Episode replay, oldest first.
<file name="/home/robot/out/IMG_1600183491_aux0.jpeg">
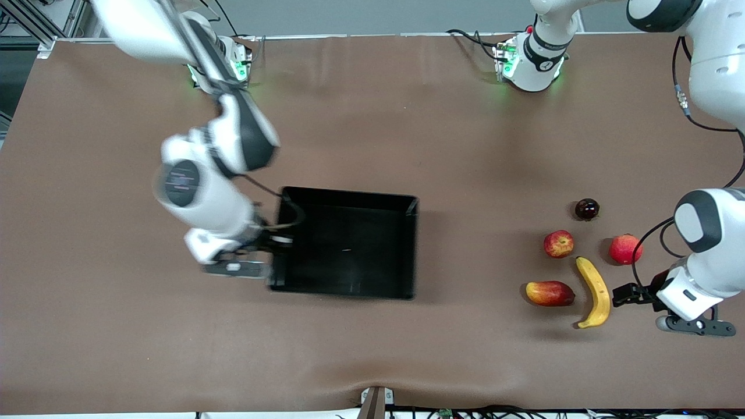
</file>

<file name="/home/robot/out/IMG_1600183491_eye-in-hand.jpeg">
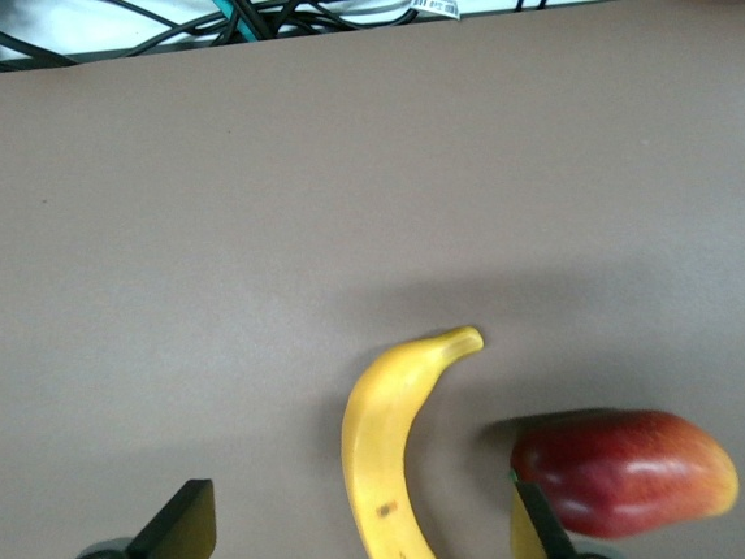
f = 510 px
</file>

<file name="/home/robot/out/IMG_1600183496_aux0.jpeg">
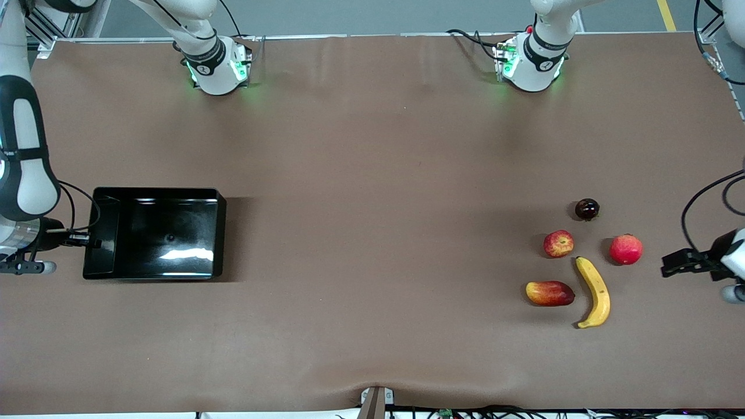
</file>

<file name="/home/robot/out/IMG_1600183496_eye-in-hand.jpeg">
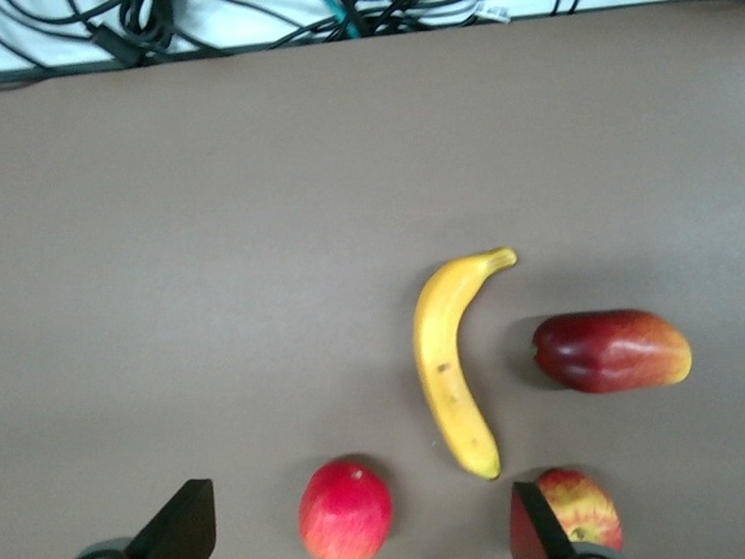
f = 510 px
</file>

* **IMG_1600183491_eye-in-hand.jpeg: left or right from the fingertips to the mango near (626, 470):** right
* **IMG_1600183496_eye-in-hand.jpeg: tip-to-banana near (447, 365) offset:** right 5.2 cm, then up 0.3 cm, then forward 23.7 cm
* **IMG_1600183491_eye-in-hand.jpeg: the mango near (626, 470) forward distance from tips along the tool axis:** 8.7 cm
